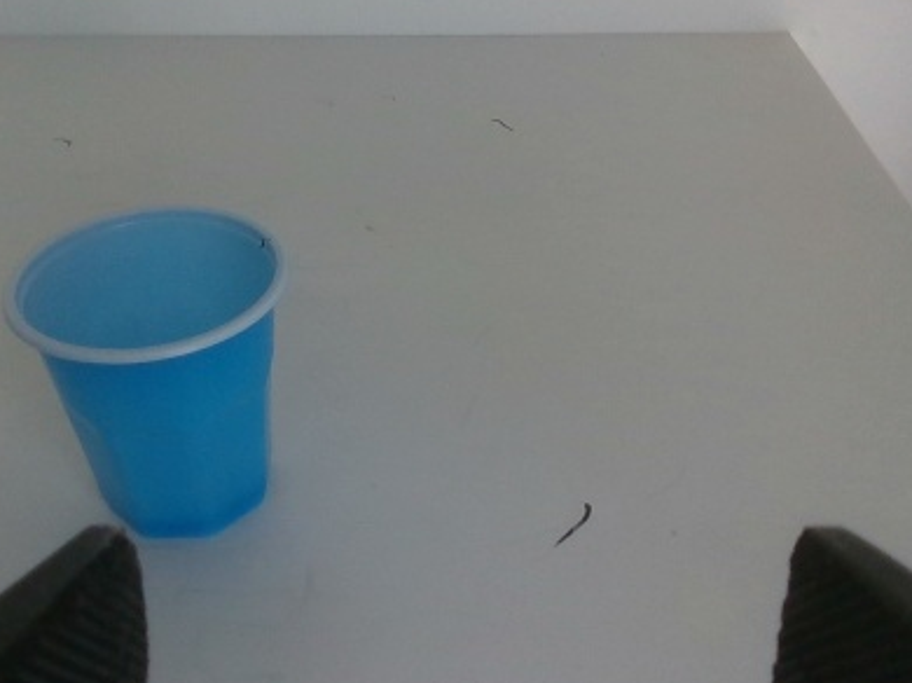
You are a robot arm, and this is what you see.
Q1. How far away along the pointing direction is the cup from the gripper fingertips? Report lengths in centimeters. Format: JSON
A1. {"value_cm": 20.0}

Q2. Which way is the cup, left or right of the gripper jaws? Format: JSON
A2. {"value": "left"}

